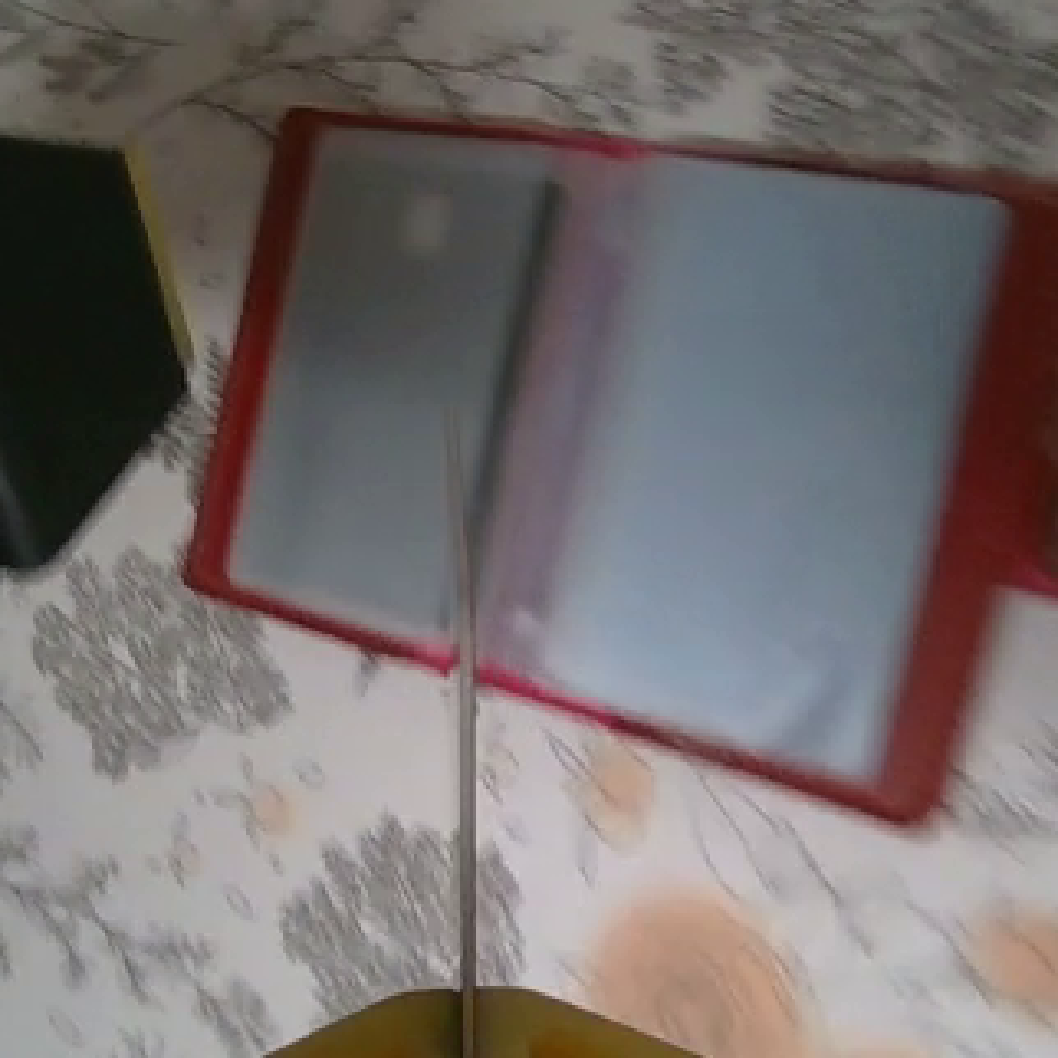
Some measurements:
A gripper closing on the open holder at <655, 484> needs an opening of about 10.3 cm.
The real-world length of the open holder at <655, 484> comes to approximately 16.1 cm.
Measured point to point, the card at <770, 468> and the open holder at <655, 484> are 2.0 cm apart.
The z-distance from the camera to the open holder at <655, 484> is 22.4 cm.
The estimated depth of the card at <770, 468> from the camera is 21.5 cm.
